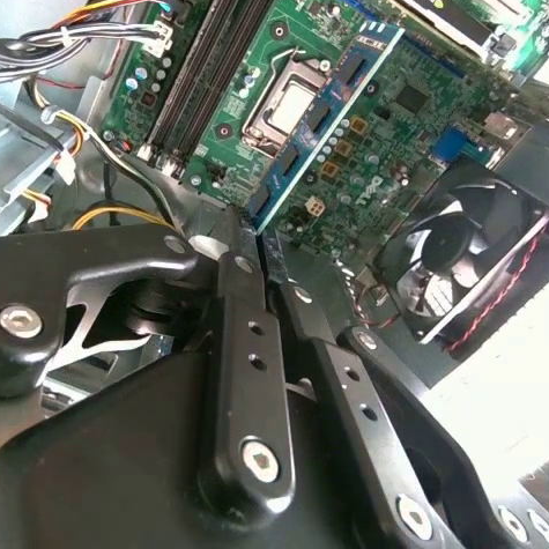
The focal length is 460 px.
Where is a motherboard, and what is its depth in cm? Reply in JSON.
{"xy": [351, 139], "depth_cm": 33.4}
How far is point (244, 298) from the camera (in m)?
0.114
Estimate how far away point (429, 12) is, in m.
0.231
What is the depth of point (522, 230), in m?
0.222
